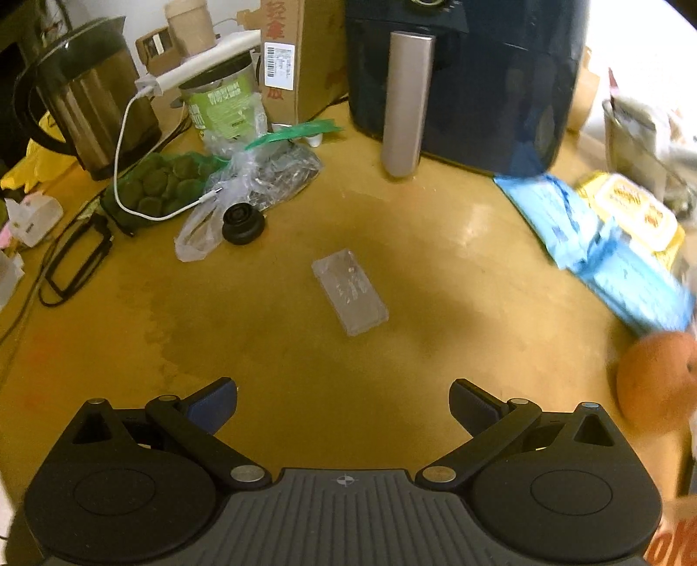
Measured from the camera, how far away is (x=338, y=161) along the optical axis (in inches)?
13.28

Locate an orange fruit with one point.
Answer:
(658, 382)

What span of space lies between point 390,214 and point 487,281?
105 millimetres

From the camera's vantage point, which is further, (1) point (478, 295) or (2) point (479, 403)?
(1) point (478, 295)

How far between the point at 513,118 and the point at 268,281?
0.265 meters

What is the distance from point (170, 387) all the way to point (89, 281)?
0.620ft

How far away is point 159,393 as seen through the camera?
0.214 meters

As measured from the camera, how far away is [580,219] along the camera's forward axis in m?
0.237

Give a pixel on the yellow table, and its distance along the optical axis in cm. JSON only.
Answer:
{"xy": [305, 369], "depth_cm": 21.7}

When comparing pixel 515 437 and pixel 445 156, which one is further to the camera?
pixel 445 156

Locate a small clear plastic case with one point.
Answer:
(349, 296)

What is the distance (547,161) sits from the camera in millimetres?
274

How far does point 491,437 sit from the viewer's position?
0.071m

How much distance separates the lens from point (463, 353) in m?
0.213

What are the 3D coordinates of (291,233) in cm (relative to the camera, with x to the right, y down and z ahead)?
(-4.6, -6.1, 28.4)

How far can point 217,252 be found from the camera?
281mm

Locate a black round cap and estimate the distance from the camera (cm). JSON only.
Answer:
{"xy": [242, 223], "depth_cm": 26.9}

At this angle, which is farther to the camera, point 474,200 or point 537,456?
point 474,200

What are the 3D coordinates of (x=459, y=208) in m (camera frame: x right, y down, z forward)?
(0.108, -0.088, 0.285)

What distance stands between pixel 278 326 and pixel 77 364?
0.691ft

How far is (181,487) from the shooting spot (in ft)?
0.151
